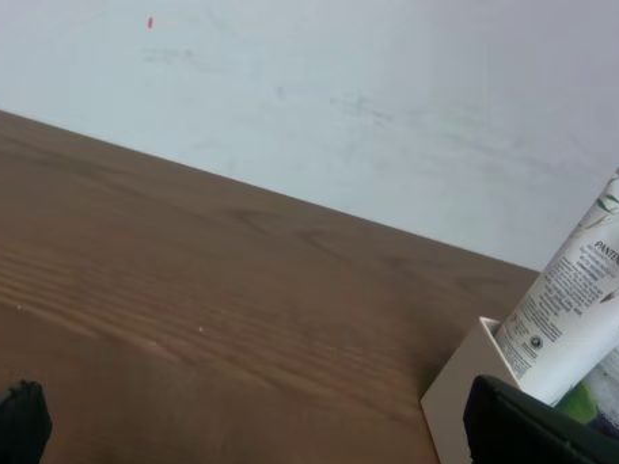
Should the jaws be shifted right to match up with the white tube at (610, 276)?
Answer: yes
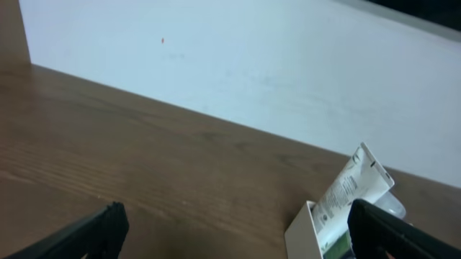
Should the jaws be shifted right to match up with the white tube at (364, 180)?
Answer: yes
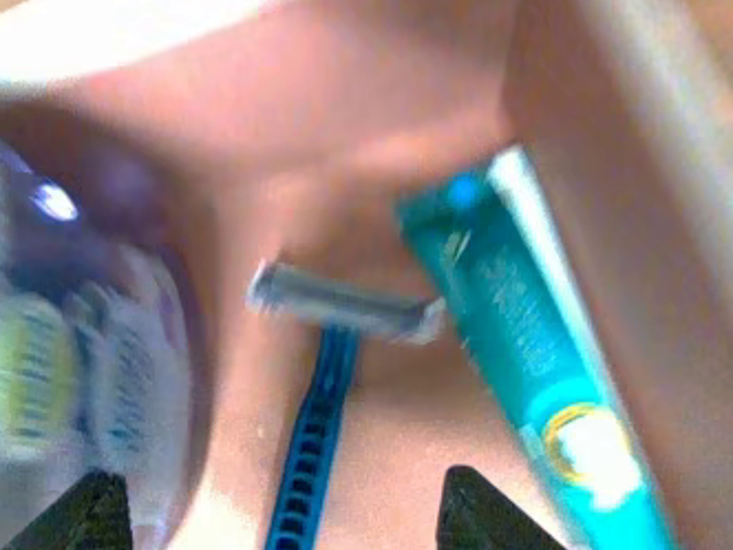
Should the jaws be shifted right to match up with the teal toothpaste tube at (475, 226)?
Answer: yes
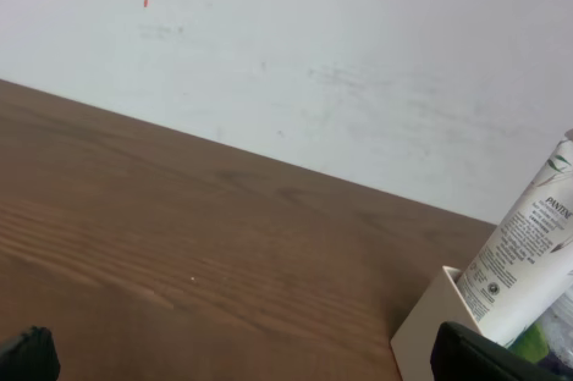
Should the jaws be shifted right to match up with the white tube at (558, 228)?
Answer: yes
